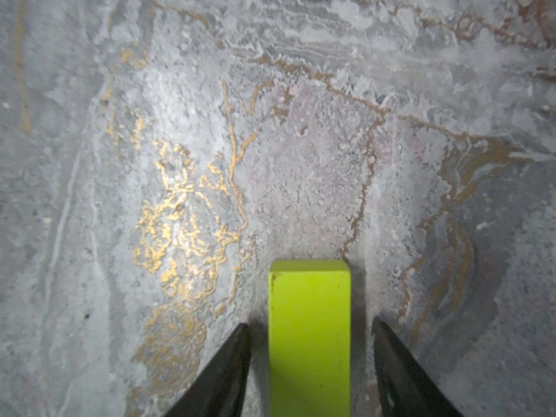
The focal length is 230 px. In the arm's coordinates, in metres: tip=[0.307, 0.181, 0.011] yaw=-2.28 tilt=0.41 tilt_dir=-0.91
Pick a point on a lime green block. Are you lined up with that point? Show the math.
Lime green block: pixel (308, 285)
Where the gripper would land: (314, 336)
Offset right in the picture ~ -0.003 m
Offset up in the picture ~ 0.025 m
Picture right, in the arm's axes = (cos(yaw), sin(yaw)) = (cos(-2.28), sin(-2.28)) = (-0.651, -0.759)
Picture up, in the arm's axes = (-sin(yaw), cos(yaw)) = (0.759, -0.651)
Move = offset right * picture right + offset up * picture up = -0.003 * (-0.651, -0.759) + 0.025 * (0.759, -0.651) = (0.021, -0.014) m
Goal = tip + move = (0.307, 0.181) + (0.021, -0.014) = (0.328, 0.167) m
Length of the move = sqrt(0.021**2 + (-0.014)**2) = 0.025 m
Lined up (within 0.02 m)? 0.025 >= 0.02, so no
